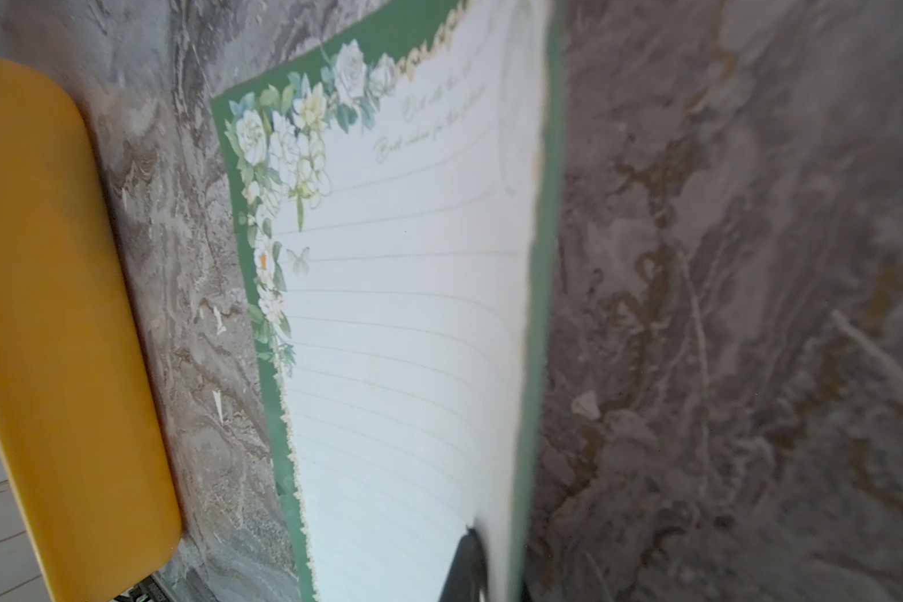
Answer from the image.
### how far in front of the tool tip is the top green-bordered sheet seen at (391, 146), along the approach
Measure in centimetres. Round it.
Roughly 4 centimetres

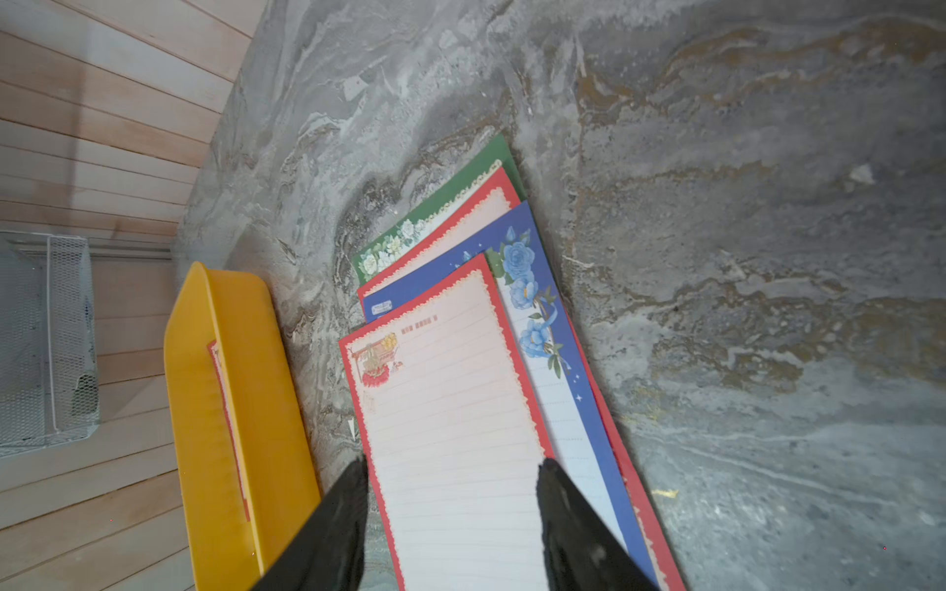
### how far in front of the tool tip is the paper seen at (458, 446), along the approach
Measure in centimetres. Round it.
Roughly 10 centimetres

